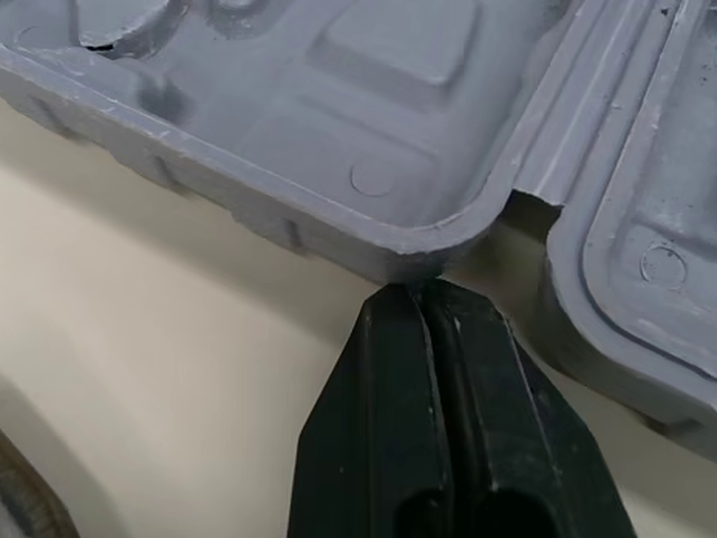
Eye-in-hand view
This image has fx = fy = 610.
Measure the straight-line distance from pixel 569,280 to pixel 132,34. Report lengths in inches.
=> Best guess: 3.7 inches.
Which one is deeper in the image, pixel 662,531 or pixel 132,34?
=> Pixel 132,34 is more distant.
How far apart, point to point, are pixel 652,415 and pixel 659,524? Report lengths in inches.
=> It comes to 0.6 inches.
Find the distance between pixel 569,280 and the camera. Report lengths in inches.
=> Looks like 3.2 inches.
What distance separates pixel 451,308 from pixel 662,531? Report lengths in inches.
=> That's roughly 1.7 inches.
